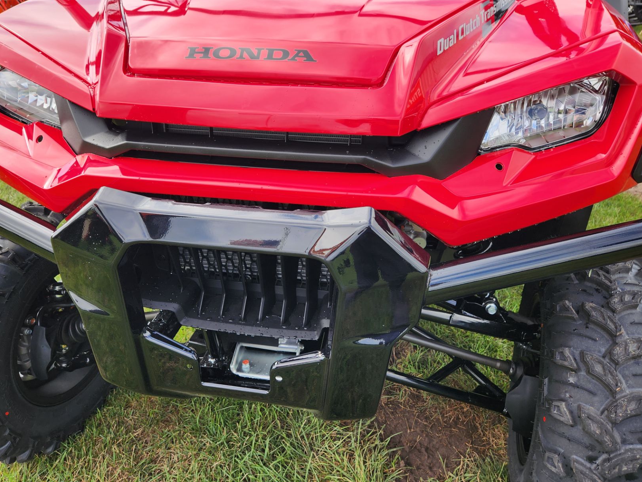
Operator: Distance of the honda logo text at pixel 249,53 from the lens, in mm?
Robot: It's 1488 millimetres away.
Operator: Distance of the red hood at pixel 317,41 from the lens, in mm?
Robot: It's about 1488 millimetres away.
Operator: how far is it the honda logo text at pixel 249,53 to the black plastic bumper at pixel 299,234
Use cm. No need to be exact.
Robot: I'd say 36 centimetres.
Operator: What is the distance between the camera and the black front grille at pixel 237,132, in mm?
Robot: The black front grille at pixel 237,132 sits about 1495 millimetres away.
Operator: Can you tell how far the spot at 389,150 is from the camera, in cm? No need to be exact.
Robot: Roughly 146 centimetres from the viewpoint.
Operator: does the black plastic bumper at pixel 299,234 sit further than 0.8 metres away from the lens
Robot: yes
